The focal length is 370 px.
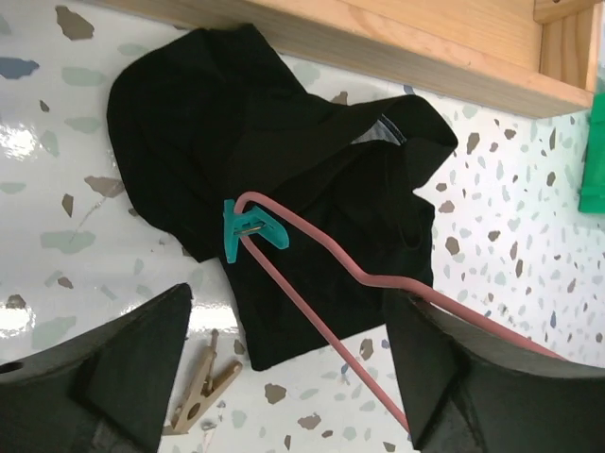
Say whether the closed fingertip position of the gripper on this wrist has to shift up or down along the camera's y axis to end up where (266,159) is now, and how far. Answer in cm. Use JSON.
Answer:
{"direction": "up", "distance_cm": 6.8}

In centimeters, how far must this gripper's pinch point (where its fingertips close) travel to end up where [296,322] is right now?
12.9

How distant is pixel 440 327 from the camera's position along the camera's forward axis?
96mm

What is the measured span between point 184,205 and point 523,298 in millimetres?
383

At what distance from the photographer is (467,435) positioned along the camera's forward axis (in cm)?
7.6

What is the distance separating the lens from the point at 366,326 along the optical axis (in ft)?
1.01

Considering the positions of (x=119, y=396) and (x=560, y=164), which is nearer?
(x=119, y=396)

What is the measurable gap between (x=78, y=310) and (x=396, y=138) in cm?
24.2

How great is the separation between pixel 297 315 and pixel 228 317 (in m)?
0.05

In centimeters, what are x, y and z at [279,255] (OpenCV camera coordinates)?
(-2.0, 1.8, 25.4)

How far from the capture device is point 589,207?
0.45 metres

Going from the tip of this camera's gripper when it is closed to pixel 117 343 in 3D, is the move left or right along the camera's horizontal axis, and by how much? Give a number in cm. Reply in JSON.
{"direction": "left", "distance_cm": 3.9}

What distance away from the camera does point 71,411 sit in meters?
0.07

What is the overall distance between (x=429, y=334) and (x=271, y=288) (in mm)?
170

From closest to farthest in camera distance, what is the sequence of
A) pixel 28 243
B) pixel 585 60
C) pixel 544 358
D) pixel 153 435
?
pixel 544 358
pixel 153 435
pixel 28 243
pixel 585 60

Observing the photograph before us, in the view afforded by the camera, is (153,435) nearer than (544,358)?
No

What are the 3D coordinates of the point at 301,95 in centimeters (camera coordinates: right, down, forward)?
(-0.5, -9.0, 24.6)

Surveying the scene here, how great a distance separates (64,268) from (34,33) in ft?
0.42

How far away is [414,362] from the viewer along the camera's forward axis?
11.0 centimetres

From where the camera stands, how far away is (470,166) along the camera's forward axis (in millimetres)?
358

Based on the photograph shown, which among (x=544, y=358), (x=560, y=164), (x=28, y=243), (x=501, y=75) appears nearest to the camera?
(x=544, y=358)

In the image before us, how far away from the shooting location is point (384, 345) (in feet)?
1.06

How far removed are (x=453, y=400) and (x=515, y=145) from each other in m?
0.38

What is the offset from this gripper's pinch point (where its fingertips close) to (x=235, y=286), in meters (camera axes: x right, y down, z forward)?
(-0.040, 0.014, 0.098)

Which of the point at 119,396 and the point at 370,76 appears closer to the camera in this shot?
the point at 119,396

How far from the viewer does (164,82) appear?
213 millimetres

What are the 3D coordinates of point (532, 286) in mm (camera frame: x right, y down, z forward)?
(260, 66, 423)
